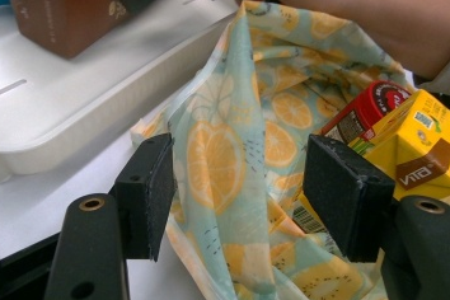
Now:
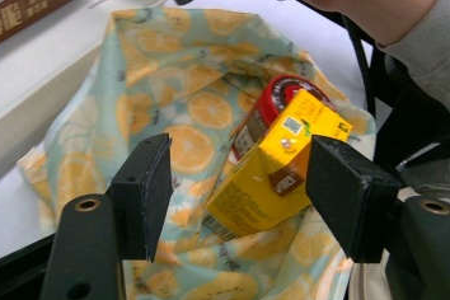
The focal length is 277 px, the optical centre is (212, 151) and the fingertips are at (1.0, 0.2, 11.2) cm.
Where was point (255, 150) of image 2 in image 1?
[390, 137]
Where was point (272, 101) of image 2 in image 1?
[374, 102]
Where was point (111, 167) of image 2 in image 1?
[250, 132]
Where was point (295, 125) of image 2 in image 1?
[426, 120]
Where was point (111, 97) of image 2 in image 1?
[246, 71]
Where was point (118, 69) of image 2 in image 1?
[250, 49]
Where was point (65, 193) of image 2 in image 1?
[200, 154]
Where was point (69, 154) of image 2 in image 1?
[200, 121]
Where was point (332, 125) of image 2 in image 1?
out of view
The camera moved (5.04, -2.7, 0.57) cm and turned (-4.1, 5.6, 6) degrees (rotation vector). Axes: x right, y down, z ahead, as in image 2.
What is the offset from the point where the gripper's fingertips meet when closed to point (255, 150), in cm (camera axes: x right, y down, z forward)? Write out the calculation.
In image 1: (390, 137)
Lens distortion: small
With the camera's turn undone = (390, 137) rotated by (4.1, -5.6, -6) degrees = (352, 102)
Shift in x = 352 - 255 = 97 px
Pixels from centre = 352 - 212 = 140 px
Depth = (focal length * move right - pixels from centre * move ahead) / shift = (277 * 5.04 - 140 * 0.57) / 97 = (1396.08 - 79.8) / 97 = 1316.28 / 97 = 13.6 cm
Right of the camera = (x - centre x) * depth / focal length = (255 - 212) * 13.6 / 277 = 2.1 cm
Down from the camera = (y - centre y) * depth / focal length = (150 - 151) * 13.6 / 277 = 0.0 cm
Offset = (right, down, depth) - fingertips = (2.1, 0.0, 13.6) - (1.0, 0.2, 11.2) = (1.1, -0.2, 2.4) cm
Would the fingertips close on that exact spot? no
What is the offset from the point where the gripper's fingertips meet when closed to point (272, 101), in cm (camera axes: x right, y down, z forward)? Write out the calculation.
In image 1: (374, 102)
Lens distortion: small
With the camera's turn undone = (374, 102) rotated by (4.1, -5.6, -6) degrees = (335, 69)
Shift in x = 335 - 272 = 63 px
Pixels from centre = 335 - 212 = 123 px
Depth = (focal length * move right - pixels from centre * move ahead) / shift = (277 * 5.04 - 123 * 0.57) / 63 = (1396.08 - 70.11) / 63 = 1325.97 / 63 = 21.0 cm
Right of the camera = (x - centre x) * depth / focal length = (272 - 212) * 21.0 / 277 = 4.5 cm
Down from the camera = (y - centre y) * depth / focal length = (101 - 151) * 21.0 / 277 = -3.8 cm
Offset = (right, down, depth) - fingertips = (4.5, -3.8, 21.0) - (1.0, 0.2, 11.2) = (3.5, -4.0, 9.8) cm
Would the fingertips close on that exact spot? no
